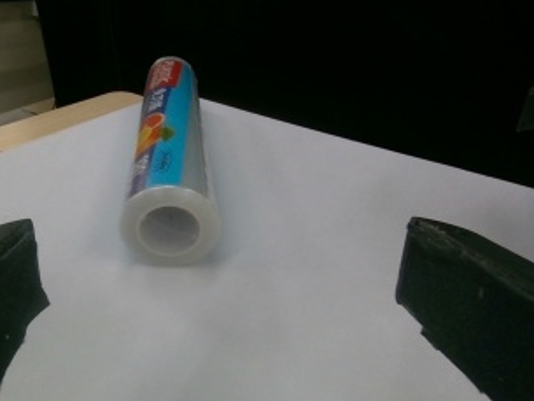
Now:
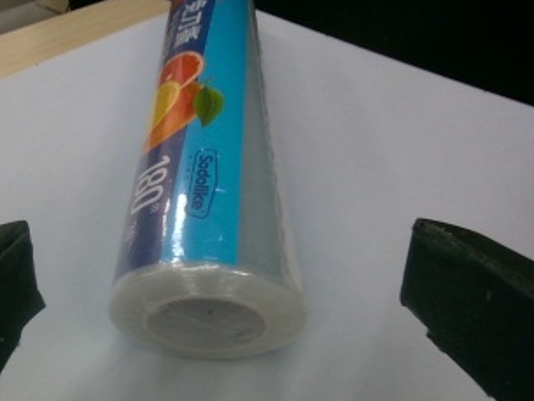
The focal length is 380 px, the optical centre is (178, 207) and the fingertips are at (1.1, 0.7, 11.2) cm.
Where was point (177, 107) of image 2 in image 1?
[150, 136]
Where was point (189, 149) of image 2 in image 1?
[157, 150]
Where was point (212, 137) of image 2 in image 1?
[169, 145]
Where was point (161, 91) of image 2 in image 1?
[141, 133]
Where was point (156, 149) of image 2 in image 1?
[140, 155]
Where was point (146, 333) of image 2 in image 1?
[139, 242]
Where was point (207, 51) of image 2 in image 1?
[167, 111]
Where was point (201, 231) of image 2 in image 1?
[164, 176]
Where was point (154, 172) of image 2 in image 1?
[140, 162]
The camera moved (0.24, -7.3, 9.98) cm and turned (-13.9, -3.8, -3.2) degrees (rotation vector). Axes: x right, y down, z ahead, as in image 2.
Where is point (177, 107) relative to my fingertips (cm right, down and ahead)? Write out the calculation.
In image 1: (150, 136)
Lens distortion: small
With the camera's turn undone = (150, 136) rotated by (13.9, 3.8, 3.2) degrees = (181, 33)
Shift in y = 33 − 107 = -74 px
Pixels from centre = 33 − 207 = -174 px
Depth = (focal length × move down − pixels from centre × move ahead) / shift = (380 × (-7.3) − (-174) × 9.98) / (-74) = (-2774 − (-1736.52)) / (-74) = -1037.48 / (-74) = 14.0 cm
Right of the camera = (x − centre x) × depth / focal length = (177 − 178) × 14.0 / 380 = 0.0 cm
Down from the camera = (y − centre y) × depth / focal length = (107 − 207) × 14.0 / 380 = -3.7 cm
Offset = (right, down, depth) − fingertips = (0.0, -3.7, 14.0) − (1.1, 0.7, 11.2) = (-1.1, -4.4, 2.8) cm
Is that point where the fingertips would close? no
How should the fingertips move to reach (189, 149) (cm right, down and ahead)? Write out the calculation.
In image 1: (157, 150)
Lens distortion: small
With the camera's turn undone = (157, 150) rotated by (13.9, 3.8, 3.2) degrees = (188, 50)
Shift in y = 50 − 149 = -99 px
Pixels from centre = 50 − 207 = -157 px
Depth = (focal length × move down − pixels from centre × move ahead) / shift = (380 × (-7.3) − (-157) × 9.98) / (-99) = (-2774 − (-1566.86)) / (-99) = -1207.14 / (-99) = 12.2 cm
Right of the camera = (x − centre x) × depth / focal length = (189 − 178) × 12.2 / 380 = 0.4 cm
Down from the camera = (y − centre y) × depth / focal length = (149 − 207) × 12.2 / 380 = -1.9 cm
Offset = (right, down, depth) − fingertips = (0.4, -1.9, 12.2) − (1.1, 0.7, 11.2) = (-0.7, -2.6, 1.0) cm
Is that point where the fingertips would close? no
